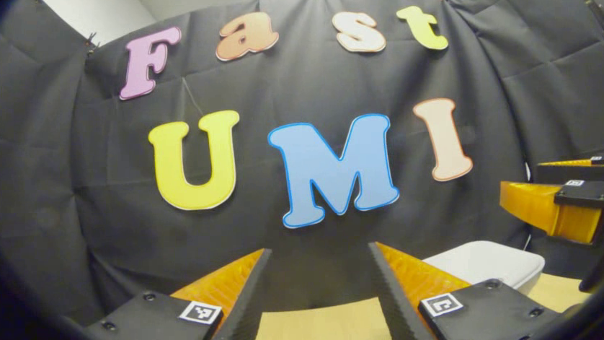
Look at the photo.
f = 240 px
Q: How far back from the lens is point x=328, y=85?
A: 66 cm
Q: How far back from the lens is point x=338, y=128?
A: 65 cm
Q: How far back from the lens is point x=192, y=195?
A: 63 cm
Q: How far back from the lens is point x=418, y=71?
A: 66 cm
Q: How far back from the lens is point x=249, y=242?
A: 64 cm
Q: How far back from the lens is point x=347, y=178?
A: 64 cm
